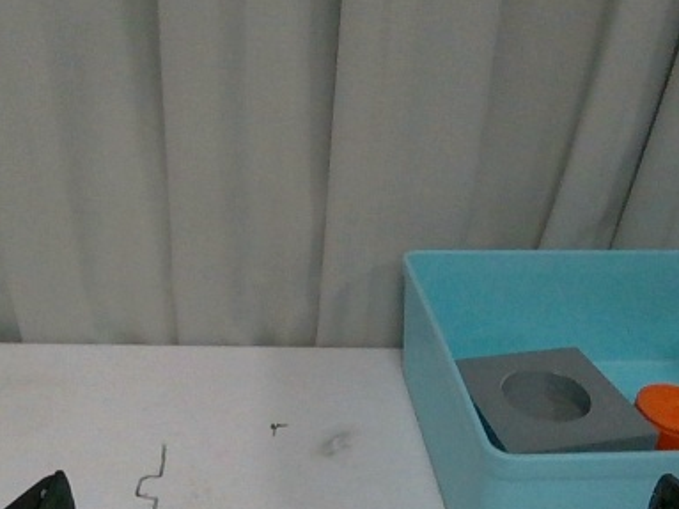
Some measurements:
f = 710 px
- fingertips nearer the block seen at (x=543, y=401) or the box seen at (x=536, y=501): The box.
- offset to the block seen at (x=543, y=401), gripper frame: Right: 15.0 cm / down: 18.0 cm / forward: 27.1 cm.
